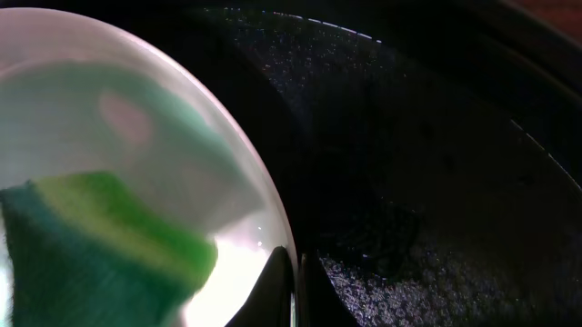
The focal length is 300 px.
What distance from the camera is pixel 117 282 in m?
0.115

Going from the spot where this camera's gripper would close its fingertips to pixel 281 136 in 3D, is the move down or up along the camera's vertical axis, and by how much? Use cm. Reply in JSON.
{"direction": "up", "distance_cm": 4.4}

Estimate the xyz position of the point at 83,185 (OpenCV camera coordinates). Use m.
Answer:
(-0.080, 0.009, 0.114)

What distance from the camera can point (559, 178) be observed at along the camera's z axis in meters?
0.091

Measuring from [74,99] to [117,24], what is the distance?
1.30 inches

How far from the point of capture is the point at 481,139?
0.093 m

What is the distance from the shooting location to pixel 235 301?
4.26 inches

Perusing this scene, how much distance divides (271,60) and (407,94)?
4.7 cm

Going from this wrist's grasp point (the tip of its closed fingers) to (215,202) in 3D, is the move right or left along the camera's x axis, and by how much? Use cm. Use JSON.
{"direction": "left", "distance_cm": 2.5}

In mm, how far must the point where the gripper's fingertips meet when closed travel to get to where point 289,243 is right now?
8

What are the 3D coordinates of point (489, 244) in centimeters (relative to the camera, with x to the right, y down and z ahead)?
(6.7, 2.7, 9.7)

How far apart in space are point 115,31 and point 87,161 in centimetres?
5.0

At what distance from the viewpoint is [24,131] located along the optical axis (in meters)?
0.116

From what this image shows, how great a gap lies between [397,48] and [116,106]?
100 millimetres

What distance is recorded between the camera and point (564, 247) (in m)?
0.093

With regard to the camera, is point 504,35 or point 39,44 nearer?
point 504,35

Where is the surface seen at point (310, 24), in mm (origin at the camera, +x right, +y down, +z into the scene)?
(7, -46, 97)

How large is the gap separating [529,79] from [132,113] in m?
0.128

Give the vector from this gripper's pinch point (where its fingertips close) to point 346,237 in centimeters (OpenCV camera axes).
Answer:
(2.1, -0.8, 0.9)

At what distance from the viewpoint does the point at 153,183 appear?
0.109 meters

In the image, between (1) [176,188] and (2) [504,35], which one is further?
(1) [176,188]

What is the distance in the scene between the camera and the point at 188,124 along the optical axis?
0.340 ft

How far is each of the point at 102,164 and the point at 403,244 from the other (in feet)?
0.375

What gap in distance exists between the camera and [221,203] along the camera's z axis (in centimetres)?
10.4
